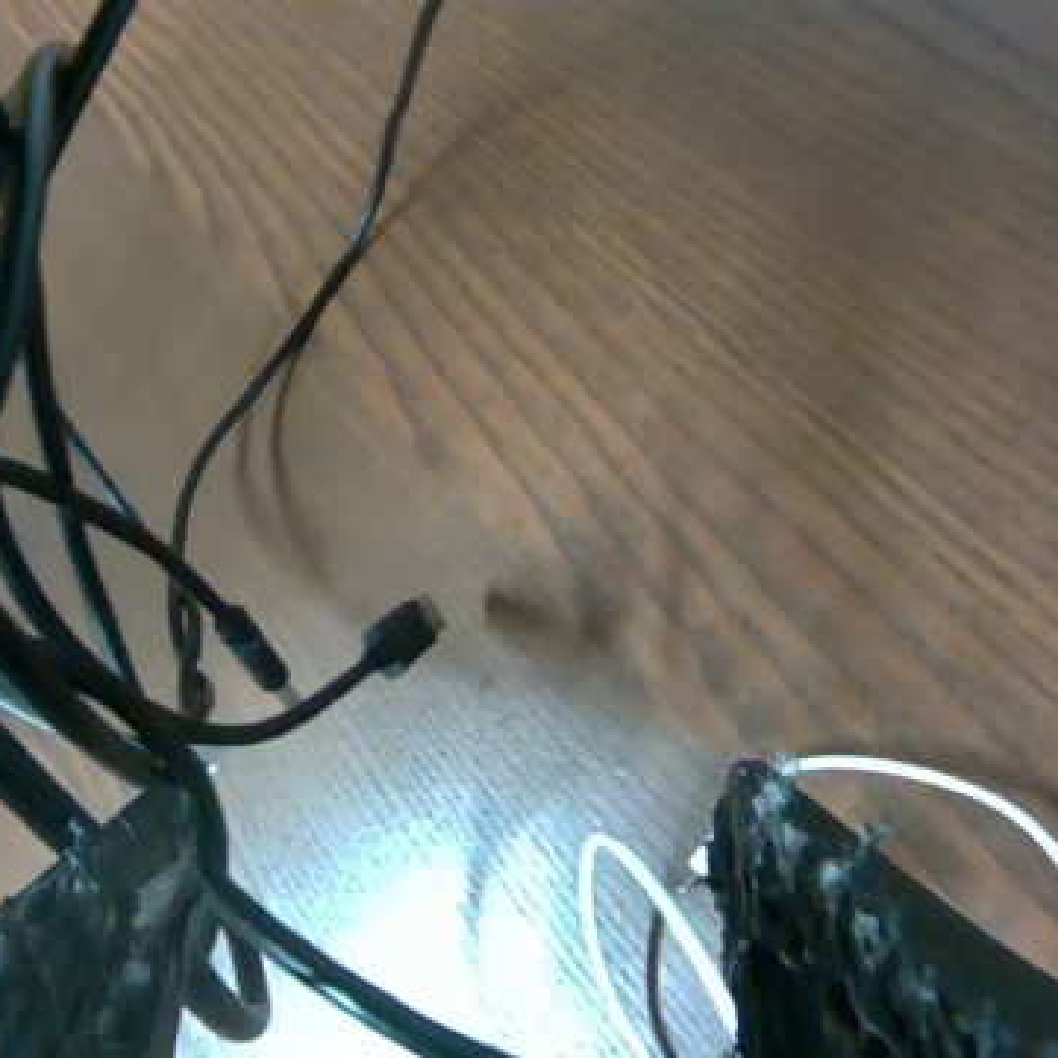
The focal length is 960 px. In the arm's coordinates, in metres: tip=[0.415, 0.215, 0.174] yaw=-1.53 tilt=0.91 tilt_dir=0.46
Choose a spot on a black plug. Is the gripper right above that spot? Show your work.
Black plug: at (404, 633)
Where the gripper would land: (746, 892)
Gap right in the picture ≈ -0.096 m
Gap up in the picture ≈ 0.077 m
Picture right, in the arm's axes = (cos(yaw), sin(yaw)) = (cos(-1.53), sin(-1.53)) = (0.041, -0.999)
Picture up, in the arm's axes = (-sin(yaw), cos(yaw)) = (0.999, 0.041)
Move = gap right × picture right + gap up × picture up = -0.096 × (0.041, -0.999) + 0.077 × (0.999, 0.041) = (0.073, 0.099) m
New position = tip + move = (0.415, 0.215) + (0.073, 0.099) = (0.488, 0.314) m
Distance to move = √(0.073² + 0.099²) = 0.123 m
Lined up (within 0.02 m)? 0.123 ≥ 0.02, so no
